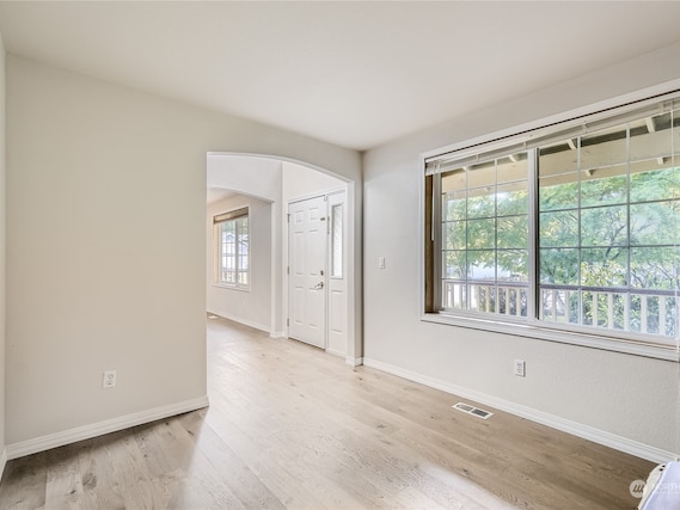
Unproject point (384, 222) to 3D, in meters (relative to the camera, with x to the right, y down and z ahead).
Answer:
(0.47, -0.34, 3.91)

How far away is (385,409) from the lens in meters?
2.93

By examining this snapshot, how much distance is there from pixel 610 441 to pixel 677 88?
2163 mm

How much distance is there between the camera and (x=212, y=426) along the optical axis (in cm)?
258

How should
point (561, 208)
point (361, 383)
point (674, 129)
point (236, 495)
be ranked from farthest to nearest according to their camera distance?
point (361, 383) → point (561, 208) → point (674, 129) → point (236, 495)

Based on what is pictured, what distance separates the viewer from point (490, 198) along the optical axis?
316 centimetres

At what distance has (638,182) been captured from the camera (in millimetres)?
2382

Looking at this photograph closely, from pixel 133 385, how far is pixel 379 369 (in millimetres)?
2342

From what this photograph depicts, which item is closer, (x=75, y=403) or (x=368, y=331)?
(x=75, y=403)

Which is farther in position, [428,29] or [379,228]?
[379,228]

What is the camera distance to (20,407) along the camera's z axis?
2.18 m

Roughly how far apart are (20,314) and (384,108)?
2.88 metres

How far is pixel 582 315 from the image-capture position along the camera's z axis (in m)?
2.64

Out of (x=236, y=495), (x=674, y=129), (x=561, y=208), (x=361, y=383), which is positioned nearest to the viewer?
(x=236, y=495)

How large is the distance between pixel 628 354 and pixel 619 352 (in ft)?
0.14

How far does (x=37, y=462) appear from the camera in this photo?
211cm

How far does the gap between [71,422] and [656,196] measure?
397cm

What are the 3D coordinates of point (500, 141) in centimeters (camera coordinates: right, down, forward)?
(128, -91, 296)

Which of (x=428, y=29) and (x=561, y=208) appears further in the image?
(x=561, y=208)

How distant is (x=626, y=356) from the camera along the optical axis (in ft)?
7.58

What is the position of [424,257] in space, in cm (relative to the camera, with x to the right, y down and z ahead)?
(80, 2, 348)

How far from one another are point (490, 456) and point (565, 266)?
1423mm

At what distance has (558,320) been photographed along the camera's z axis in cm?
280
